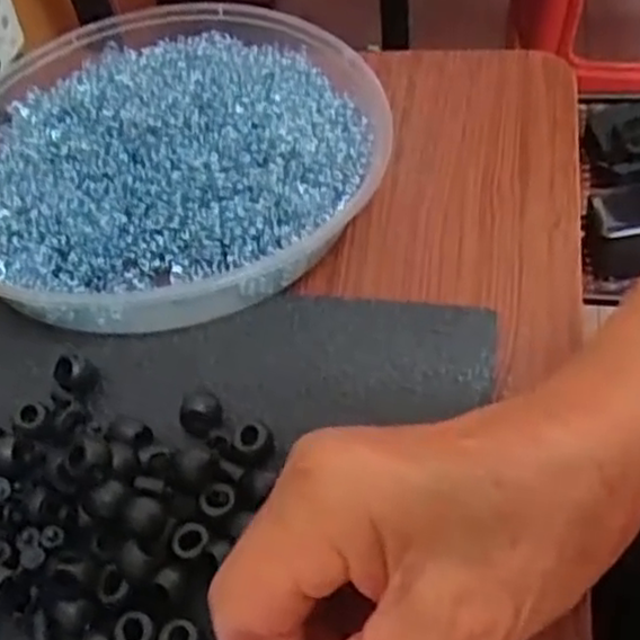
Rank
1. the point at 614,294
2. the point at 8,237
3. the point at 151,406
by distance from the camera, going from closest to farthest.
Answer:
the point at 151,406, the point at 8,237, the point at 614,294

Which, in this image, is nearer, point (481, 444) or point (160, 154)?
point (481, 444)

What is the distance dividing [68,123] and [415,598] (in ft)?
1.034

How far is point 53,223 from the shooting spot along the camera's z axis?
0.374 m

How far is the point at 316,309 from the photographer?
1.183 ft

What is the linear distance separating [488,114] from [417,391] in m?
0.190

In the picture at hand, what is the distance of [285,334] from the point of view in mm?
354

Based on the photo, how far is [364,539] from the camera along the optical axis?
168 millimetres

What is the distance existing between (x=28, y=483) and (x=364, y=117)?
0.242 metres

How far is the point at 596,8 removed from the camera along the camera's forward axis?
1.390 m

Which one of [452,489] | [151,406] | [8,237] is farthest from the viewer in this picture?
[8,237]

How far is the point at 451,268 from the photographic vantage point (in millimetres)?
381

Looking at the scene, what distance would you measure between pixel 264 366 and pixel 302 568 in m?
0.177

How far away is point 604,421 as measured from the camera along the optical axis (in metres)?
0.192

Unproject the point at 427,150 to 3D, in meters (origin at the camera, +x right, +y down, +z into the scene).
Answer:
(0.058, -0.091, 0.432)

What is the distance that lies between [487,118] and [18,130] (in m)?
0.249

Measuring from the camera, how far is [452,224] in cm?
39.9

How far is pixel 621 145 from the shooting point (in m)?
0.656

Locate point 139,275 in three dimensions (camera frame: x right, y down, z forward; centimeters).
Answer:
(-8.6, -2.1, 37.5)

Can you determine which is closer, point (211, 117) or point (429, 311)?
point (429, 311)

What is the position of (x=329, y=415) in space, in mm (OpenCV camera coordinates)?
(4, 39, 323)

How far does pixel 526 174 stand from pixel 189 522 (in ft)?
0.827
